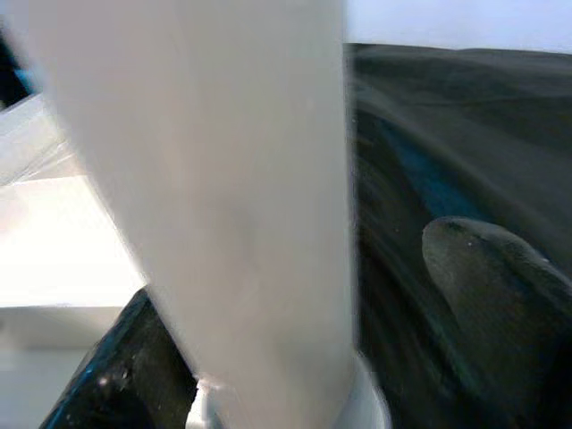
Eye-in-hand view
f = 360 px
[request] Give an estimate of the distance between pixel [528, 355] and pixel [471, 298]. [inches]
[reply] 0.5 inches.
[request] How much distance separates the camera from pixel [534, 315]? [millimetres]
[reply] 63 millimetres.
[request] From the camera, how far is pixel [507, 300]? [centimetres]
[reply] 6.8 centimetres.
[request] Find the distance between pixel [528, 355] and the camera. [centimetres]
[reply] 6.4 centimetres.
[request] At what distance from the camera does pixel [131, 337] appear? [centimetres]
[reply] 6.5 centimetres.
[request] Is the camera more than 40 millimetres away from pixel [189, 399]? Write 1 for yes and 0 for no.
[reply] 1
